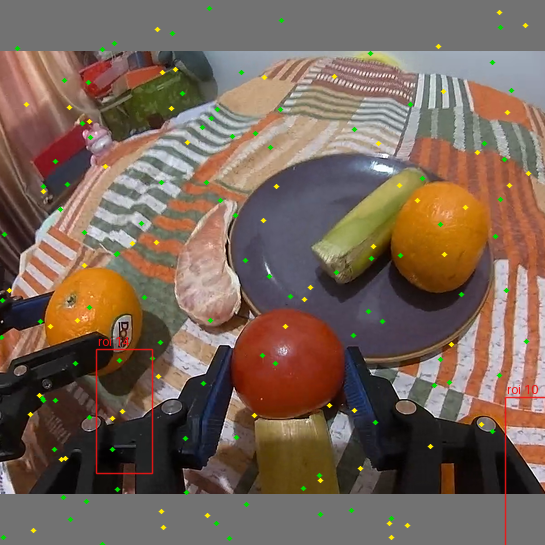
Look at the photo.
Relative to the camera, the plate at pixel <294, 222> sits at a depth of 8.6 inches.
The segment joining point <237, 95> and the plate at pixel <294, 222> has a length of 13.2 inches.
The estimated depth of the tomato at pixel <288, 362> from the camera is 3.7 inches.
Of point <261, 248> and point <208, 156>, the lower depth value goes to point <261, 248>.
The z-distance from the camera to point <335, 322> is 6.4 inches.
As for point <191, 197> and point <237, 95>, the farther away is point <237, 95>.
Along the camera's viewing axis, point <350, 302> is 6.8 inches out.
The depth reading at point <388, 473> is 4.2 inches.
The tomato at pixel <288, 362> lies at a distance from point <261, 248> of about 4.7 inches.
